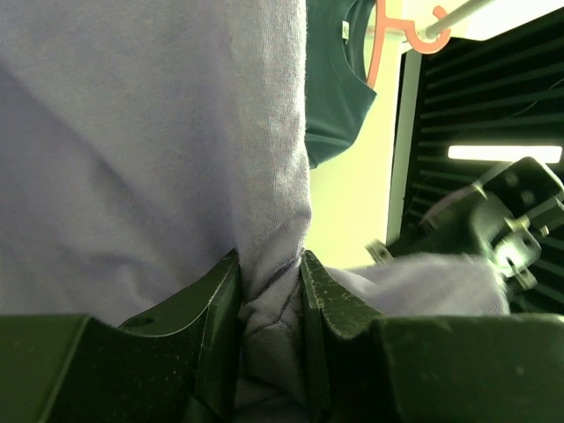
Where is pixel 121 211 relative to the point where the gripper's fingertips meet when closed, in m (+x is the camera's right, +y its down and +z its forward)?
(-0.066, -0.019, 0.002)

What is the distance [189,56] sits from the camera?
0.135 metres

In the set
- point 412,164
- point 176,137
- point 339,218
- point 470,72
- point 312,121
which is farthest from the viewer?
point 412,164

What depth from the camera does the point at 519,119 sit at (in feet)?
8.543

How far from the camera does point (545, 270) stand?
2.132 meters

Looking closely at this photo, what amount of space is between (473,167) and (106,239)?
338.8 centimetres

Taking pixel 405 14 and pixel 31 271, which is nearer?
pixel 31 271

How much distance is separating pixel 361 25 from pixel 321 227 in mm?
433

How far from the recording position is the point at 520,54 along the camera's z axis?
2666mm

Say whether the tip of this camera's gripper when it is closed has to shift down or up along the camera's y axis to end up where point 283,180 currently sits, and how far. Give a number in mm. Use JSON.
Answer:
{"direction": "up", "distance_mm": 28}

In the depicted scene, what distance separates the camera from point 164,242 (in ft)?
0.498

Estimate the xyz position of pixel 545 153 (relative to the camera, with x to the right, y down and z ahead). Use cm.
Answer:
(175.0, -42.0, 228.3)

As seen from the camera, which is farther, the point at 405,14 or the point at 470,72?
the point at 470,72

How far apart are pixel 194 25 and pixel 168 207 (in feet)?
0.238

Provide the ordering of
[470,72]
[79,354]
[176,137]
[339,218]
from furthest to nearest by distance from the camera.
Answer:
[470,72] > [339,218] > [176,137] > [79,354]

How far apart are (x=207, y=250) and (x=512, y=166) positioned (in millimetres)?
246

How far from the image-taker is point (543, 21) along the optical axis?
2496 mm

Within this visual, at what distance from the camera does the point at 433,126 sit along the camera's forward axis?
3767 mm

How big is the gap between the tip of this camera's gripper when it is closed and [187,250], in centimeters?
3.7

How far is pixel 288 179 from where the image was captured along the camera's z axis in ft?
0.384

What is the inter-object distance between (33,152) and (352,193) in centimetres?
71.6

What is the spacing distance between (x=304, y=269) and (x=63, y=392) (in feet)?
0.276

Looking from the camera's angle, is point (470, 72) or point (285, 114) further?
point (470, 72)

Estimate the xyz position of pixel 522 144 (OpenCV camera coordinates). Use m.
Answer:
(1.783, -0.543, 2.559)

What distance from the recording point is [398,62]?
77.1cm

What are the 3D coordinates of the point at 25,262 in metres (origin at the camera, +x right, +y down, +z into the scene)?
(-0.127, 0.022, 0.168)

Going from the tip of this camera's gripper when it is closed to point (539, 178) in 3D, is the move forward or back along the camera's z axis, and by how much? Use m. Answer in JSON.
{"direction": "forward", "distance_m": 0.106}
